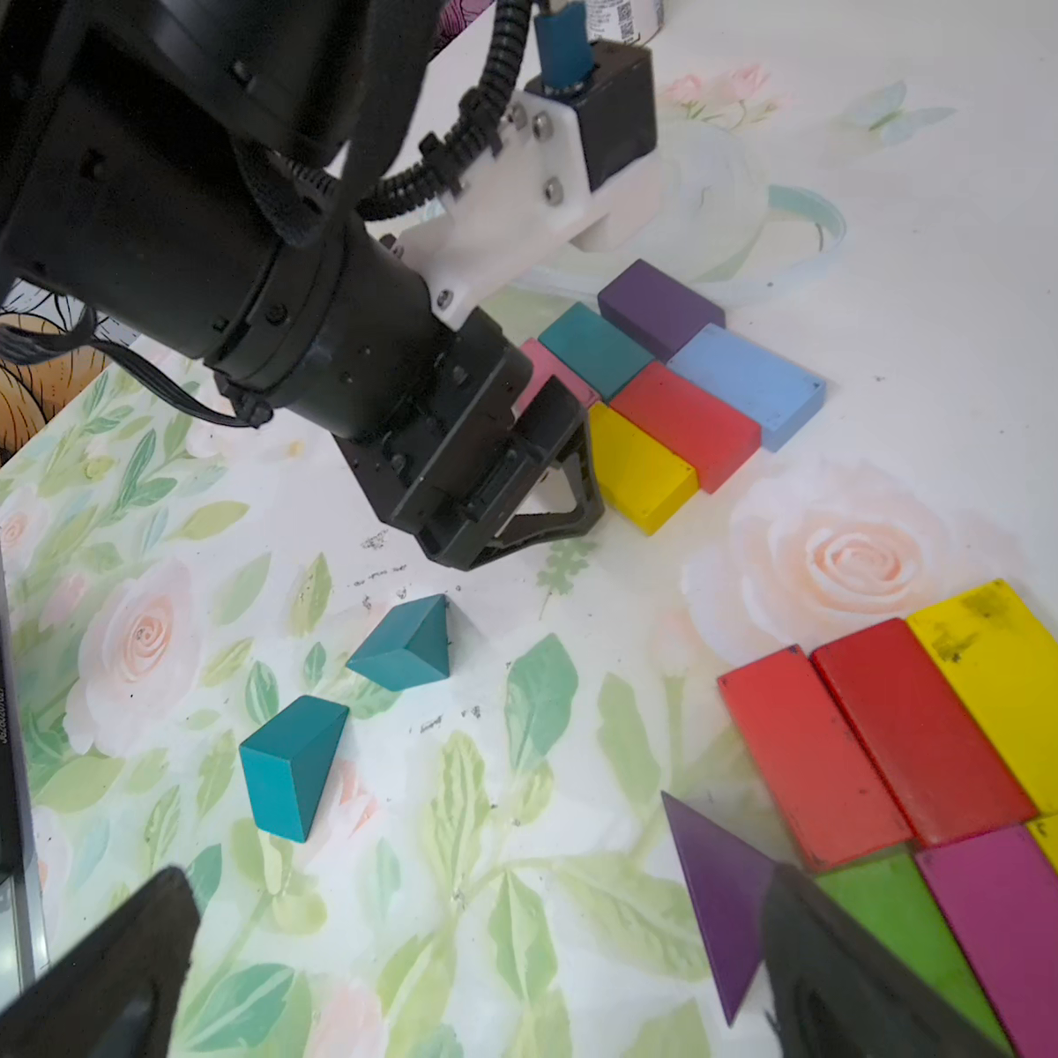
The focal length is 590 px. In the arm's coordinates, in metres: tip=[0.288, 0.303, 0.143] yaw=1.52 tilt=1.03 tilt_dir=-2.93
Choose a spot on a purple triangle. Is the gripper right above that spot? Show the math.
Purple triangle: pixel (719, 898)
Spot straight below the gripper: (631, 903)
Error right in the picture: about 0.031 m
Error up in the picture: about 0.001 m
Picture right, in the arm's axes = (cos(yaw), sin(yaw)) = (cos(1.52), sin(1.52)) = (0.051, 0.999)
Picture up, in the arm's axes = (-sin(yaw), cos(yaw)) = (-0.999, 0.051)
Move = error right * picture right + error up * picture up = 0.031 * (0.051, 0.999) + 0.001 * (-0.999, 0.051) = (0.001, 0.031) m
Goal = tip + move = (0.288, 0.303) + (0.001, 0.031) = (0.289, 0.334) m
Length of the move = sqrt(0.001^2 + 0.031^2) = 0.031 m
Lined up (within 0.02 m)? 0.031 >= 0.02, so no
